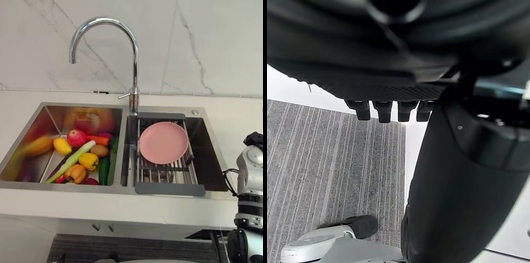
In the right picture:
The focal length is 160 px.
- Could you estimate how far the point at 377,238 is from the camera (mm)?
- 551 millimeters
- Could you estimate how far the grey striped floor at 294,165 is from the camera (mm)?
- 573 millimeters
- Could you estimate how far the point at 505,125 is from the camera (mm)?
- 48 millimeters
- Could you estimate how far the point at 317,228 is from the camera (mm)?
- 516 millimeters
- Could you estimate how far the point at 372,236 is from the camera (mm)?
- 549 millimeters
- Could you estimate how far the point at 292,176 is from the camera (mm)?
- 557 millimeters
